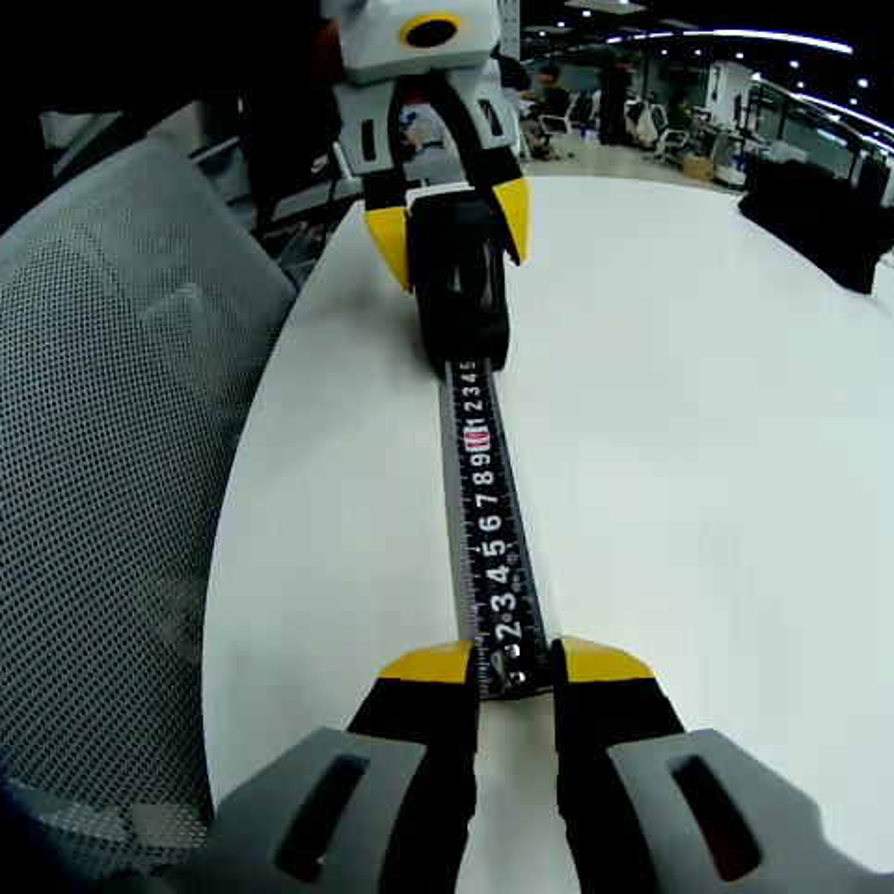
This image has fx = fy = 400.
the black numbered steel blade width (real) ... 2.5 cm.
